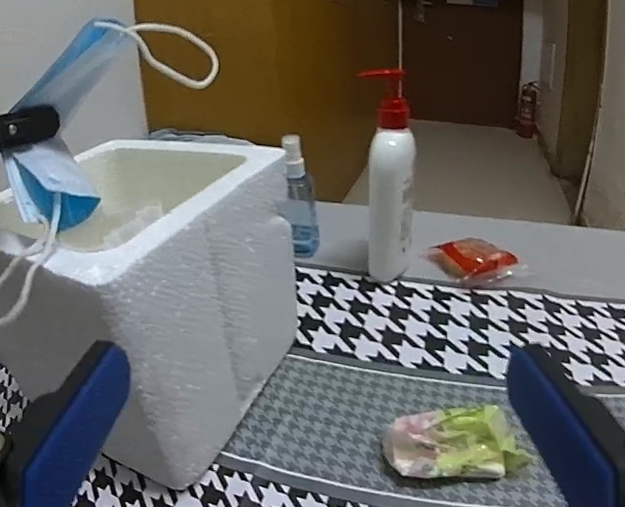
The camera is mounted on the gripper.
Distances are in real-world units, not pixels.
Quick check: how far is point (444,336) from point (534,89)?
Approx. 358.6 cm
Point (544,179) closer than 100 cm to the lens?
No
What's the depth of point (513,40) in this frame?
Approx. 317.9 cm
